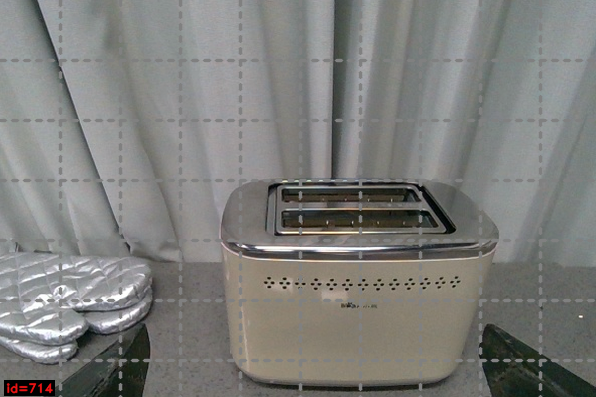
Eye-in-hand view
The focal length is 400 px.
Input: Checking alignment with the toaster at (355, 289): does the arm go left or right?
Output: right
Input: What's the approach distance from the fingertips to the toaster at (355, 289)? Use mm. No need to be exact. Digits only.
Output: 202
